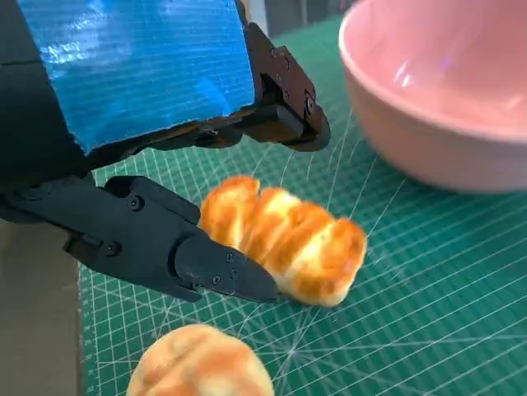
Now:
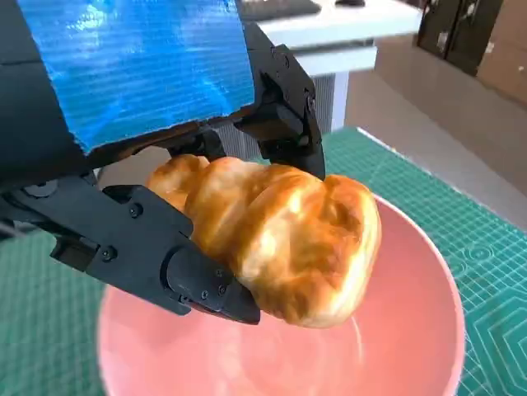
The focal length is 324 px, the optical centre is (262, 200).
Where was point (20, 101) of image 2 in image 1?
on the gripper
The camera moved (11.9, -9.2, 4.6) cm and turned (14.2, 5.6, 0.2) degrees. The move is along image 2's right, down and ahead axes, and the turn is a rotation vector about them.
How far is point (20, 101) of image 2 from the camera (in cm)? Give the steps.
Same point in image 1: it moves with the camera, so can't triangulate
Depth ≈ 5.0 cm
